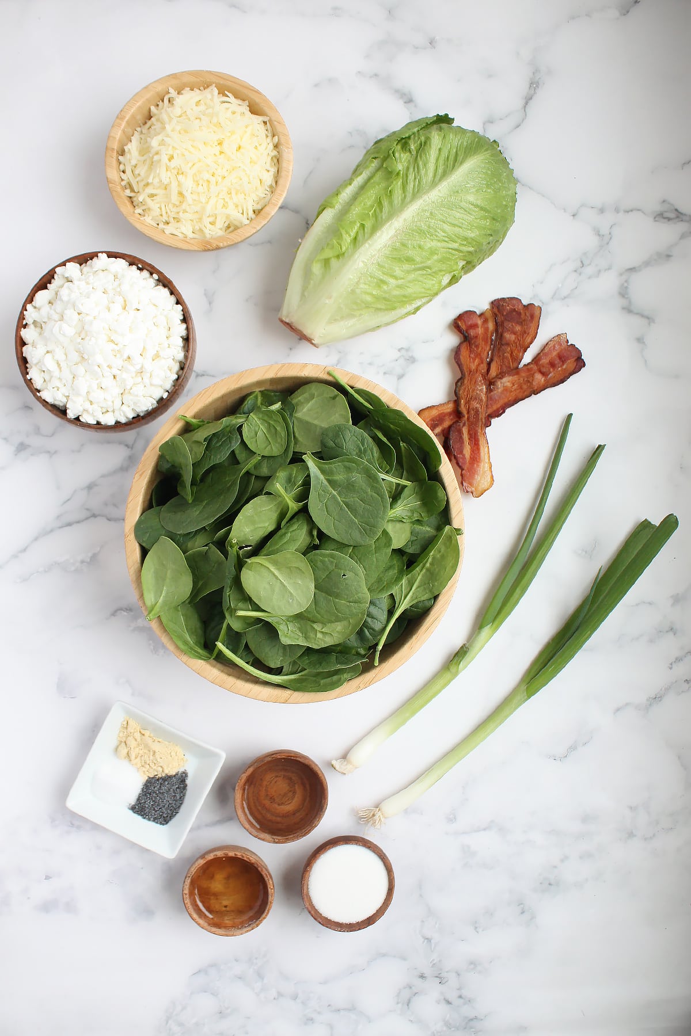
The large wooden bowl of spinach at column 293, row 532 is roughly 23 centimeters across.
In reality, the bamboo bowl with shredded cheese at column 166, row 171 is 14 centimeters wide.
The estimate for the length of the green onion at column 493, row 609 is 34 centimeters.
In the real scene, the bamboo bowl with shredded cheese at column 166, row 171 and the wooden bowl at column 221, row 407 are separated by 18 centimeters, point to point.
